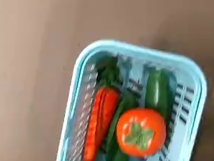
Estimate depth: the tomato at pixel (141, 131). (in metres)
0.475 metres.
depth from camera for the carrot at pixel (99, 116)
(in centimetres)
52.9 centimetres.
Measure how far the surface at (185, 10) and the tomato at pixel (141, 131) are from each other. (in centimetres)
25.2 centimetres.
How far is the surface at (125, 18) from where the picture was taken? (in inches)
21.6 inches.
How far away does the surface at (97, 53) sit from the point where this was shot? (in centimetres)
42.0 centimetres.
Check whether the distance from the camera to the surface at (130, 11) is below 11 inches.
Nope.
